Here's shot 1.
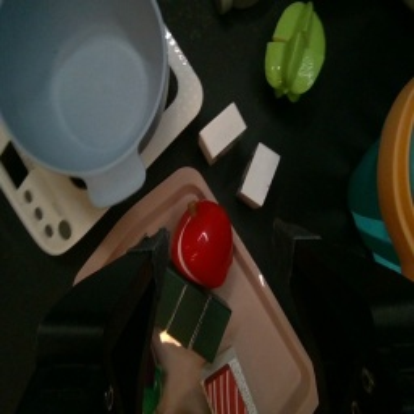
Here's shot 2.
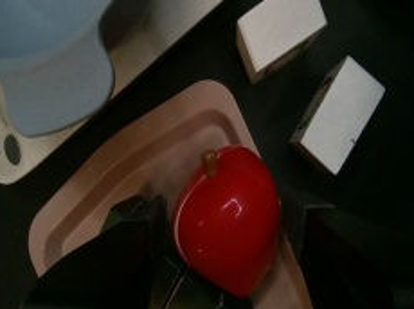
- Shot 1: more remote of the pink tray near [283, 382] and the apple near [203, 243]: The pink tray
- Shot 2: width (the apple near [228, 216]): 4 cm
